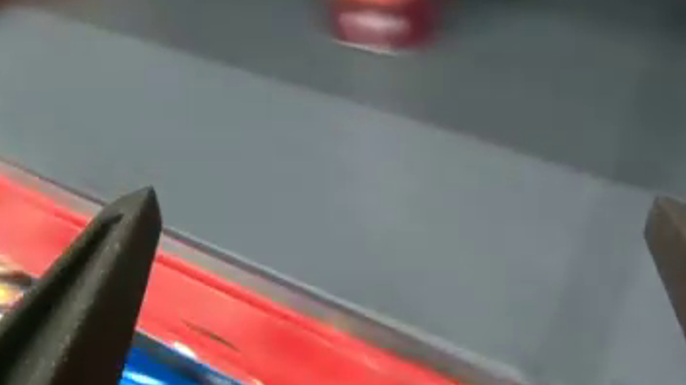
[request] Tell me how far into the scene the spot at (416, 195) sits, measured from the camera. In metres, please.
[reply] 0.302
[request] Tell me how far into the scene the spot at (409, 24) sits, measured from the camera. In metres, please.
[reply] 0.395
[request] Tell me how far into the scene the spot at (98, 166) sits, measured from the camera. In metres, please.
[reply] 0.331
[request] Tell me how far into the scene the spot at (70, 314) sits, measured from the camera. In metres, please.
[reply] 0.091
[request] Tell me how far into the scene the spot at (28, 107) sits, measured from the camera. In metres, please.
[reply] 0.374
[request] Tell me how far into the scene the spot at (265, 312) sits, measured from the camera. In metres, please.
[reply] 0.273
